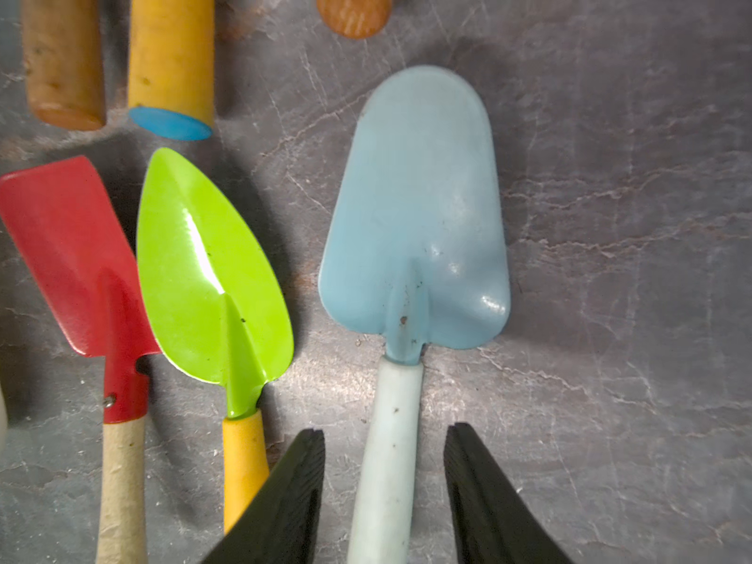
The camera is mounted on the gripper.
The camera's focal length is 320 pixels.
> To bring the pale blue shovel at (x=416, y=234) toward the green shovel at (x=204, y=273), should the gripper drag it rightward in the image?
No
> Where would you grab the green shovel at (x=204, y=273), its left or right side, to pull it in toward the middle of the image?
Right
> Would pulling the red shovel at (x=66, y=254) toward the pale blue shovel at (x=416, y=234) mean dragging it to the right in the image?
Yes
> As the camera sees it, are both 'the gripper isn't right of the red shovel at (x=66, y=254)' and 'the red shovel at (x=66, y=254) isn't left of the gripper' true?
No
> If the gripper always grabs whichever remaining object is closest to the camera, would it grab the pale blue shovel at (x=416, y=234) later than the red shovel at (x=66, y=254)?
No
